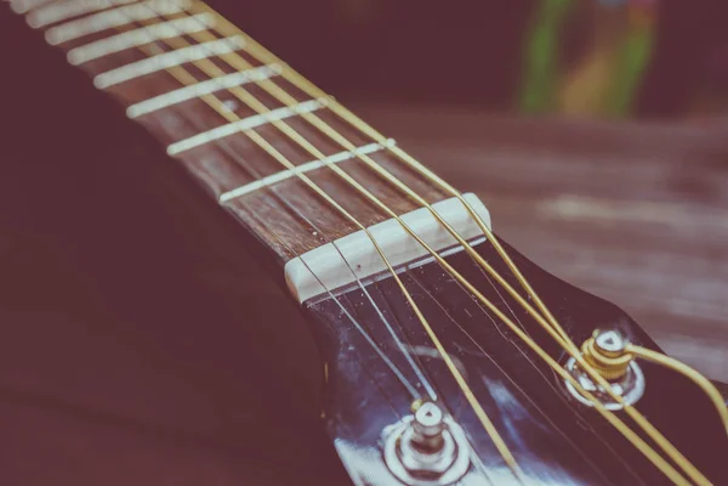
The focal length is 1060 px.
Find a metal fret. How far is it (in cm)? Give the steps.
Position in the image: (302, 170)
Endpoints: (219, 198), (393, 140)
Span in pixels = sqrt((393 - 219)**2 + (198 - 140)**2) = 183 px
Actual span ~ 4.1 cm
Distance = focal length * actual span / span in pixels = 1060 * 4.1 / 183 = 23.7 cm
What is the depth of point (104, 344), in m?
0.275
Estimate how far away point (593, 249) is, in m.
0.301
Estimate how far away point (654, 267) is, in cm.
29.4
